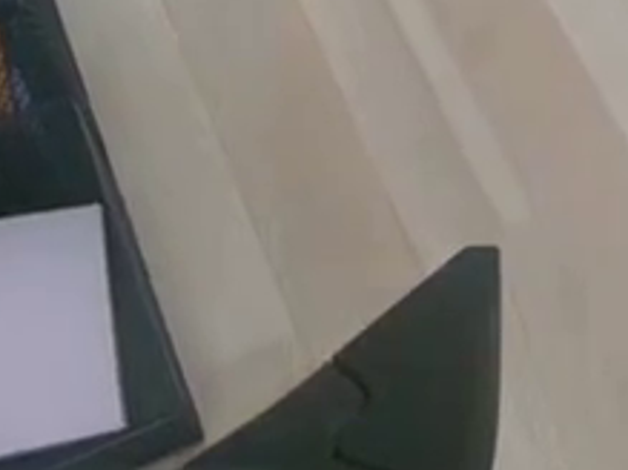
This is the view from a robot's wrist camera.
Q1. What is the depth value of the spot at pixel x=124, y=299, in mm? A rough figure will do.
A1. It's about 306 mm away.

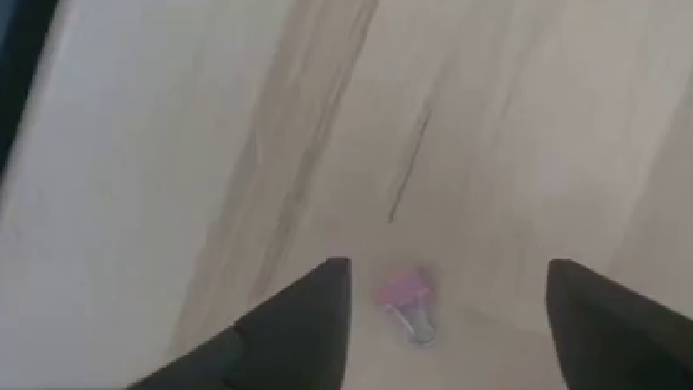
Q2. What is the depth value of the spot at pixel x=457, y=251, in mm? A rough figure will do.
A2. It's about 151 mm away.

